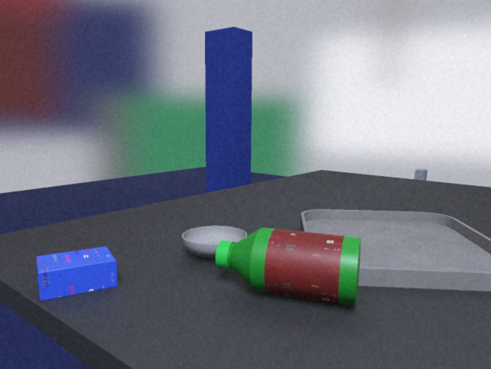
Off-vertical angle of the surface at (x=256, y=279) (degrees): 16
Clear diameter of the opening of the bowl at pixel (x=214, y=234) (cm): 8
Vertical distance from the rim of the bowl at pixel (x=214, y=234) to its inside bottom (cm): 2
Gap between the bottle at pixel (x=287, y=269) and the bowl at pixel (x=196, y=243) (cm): 4
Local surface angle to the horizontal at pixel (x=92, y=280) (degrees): 90
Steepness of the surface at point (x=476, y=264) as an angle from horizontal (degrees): 0
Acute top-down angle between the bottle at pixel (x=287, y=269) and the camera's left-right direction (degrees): 19
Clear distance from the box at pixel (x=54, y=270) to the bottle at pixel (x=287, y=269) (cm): 10
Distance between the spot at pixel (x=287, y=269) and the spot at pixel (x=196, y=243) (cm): 15
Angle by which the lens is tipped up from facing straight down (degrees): 80
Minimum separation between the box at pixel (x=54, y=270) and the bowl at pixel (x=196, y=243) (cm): 9
